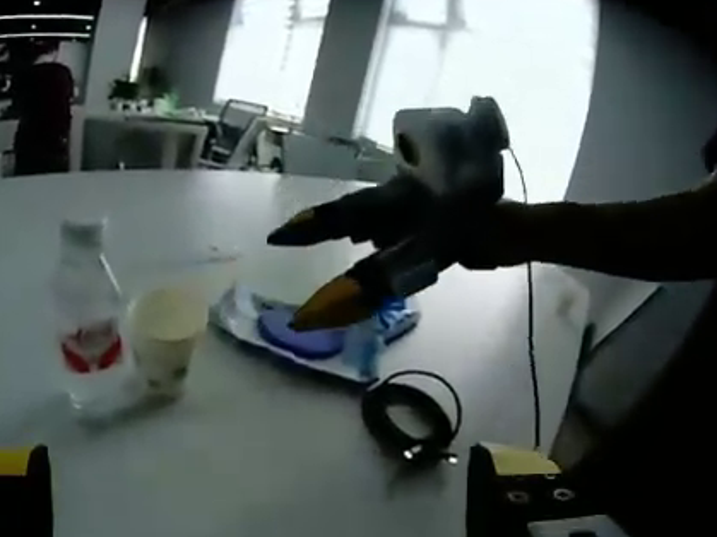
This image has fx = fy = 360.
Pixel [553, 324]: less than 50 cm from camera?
no
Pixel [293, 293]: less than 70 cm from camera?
yes
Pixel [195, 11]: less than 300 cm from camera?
no
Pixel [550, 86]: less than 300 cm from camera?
yes
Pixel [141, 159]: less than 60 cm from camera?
no
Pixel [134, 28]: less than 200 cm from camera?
no
